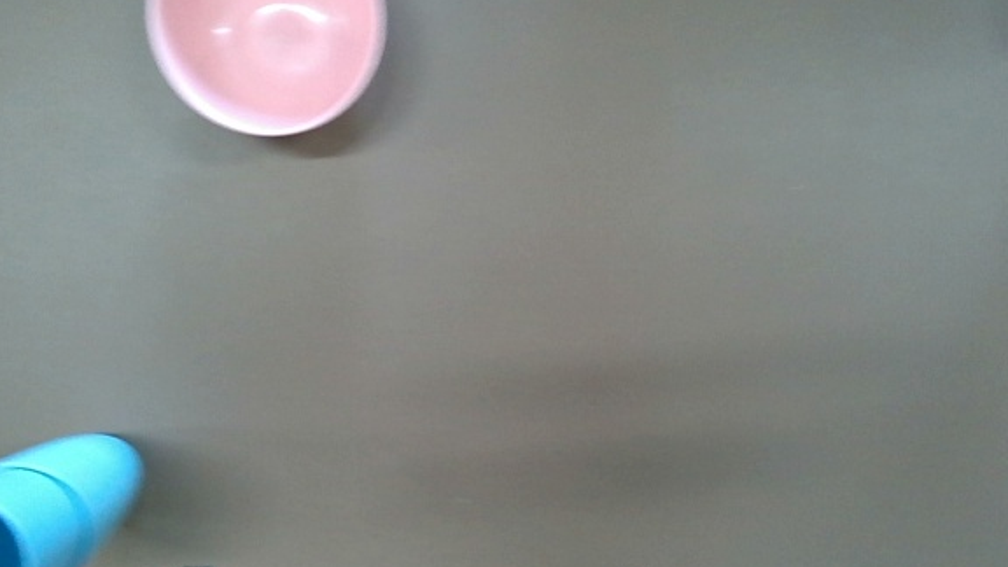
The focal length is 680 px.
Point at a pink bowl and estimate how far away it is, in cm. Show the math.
Location: (265, 7)
Edges: (147, 28), (384, 28)
Apparent size = 384 - 147 = 237 px
Real size ≈ 14.1 cm
Distance from the camera = focal length * real size / apparent size = 680 * 14.1 / 237 = 40.5 cm
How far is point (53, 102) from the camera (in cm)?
44.9
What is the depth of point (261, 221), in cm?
46.8
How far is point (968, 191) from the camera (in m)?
0.498
